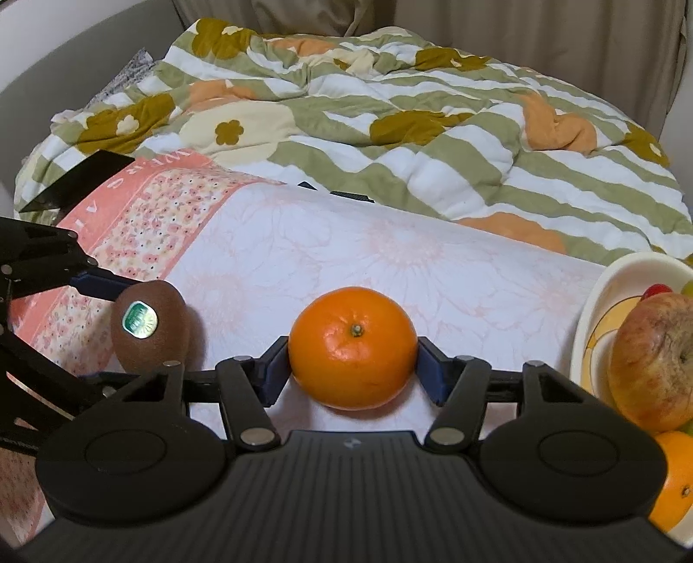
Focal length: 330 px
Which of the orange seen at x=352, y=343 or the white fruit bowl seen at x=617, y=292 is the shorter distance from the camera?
The orange.
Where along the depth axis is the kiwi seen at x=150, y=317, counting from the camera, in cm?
14.5 centimetres.
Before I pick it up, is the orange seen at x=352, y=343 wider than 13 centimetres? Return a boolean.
False
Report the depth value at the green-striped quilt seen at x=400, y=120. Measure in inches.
23.2 inches.
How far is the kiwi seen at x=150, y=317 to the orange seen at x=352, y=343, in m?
0.109 metres.
